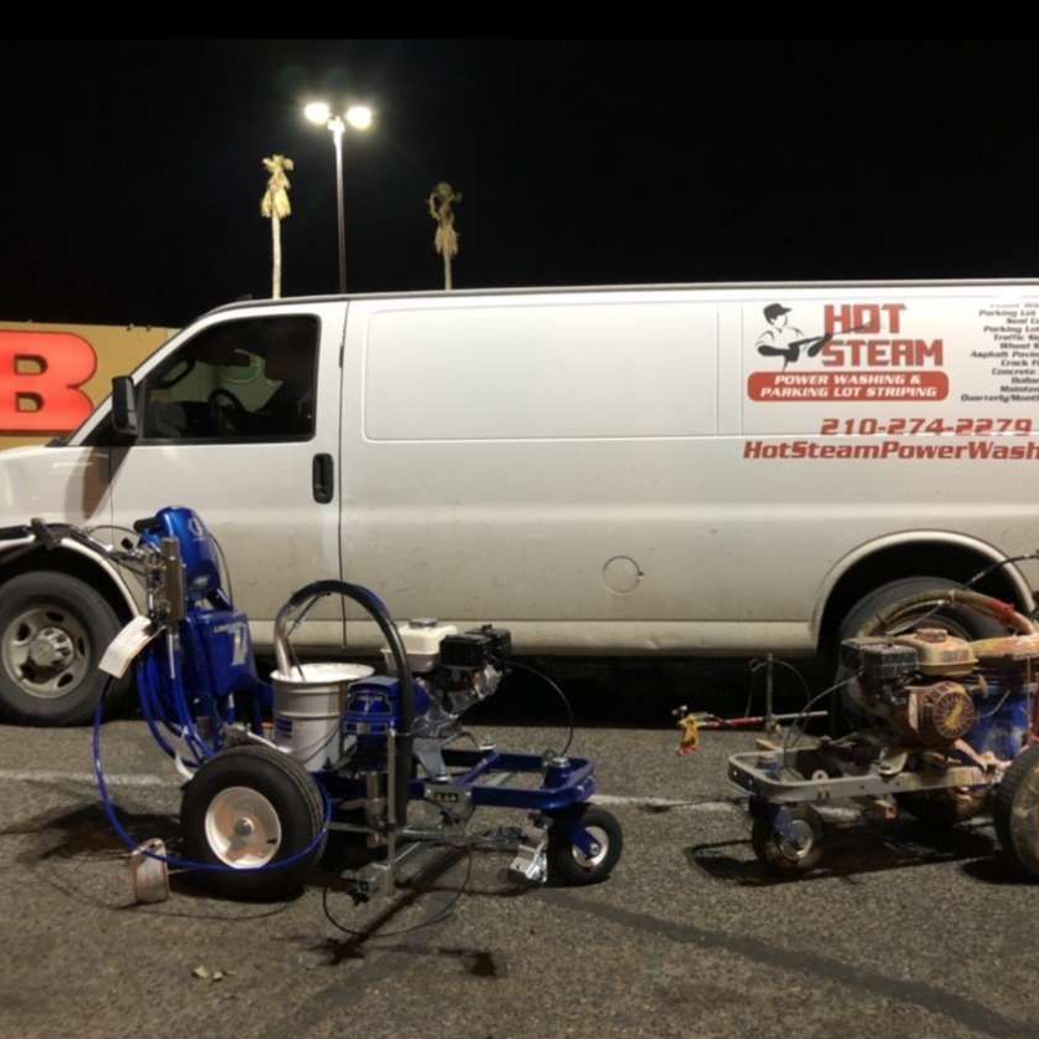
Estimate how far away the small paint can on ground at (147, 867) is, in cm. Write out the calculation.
Endpoints: (147, 840), (153, 904)
Real size ≈ 19.3 cm
Size in the image = √((153 − 147)² + (904 − 840)²) = 64 px
Focal length ≈ 1080 px
Distance from the camera = focal length × real size ÷ size in the image = 1080 × 19.3 ÷ 64 = 325.7 cm
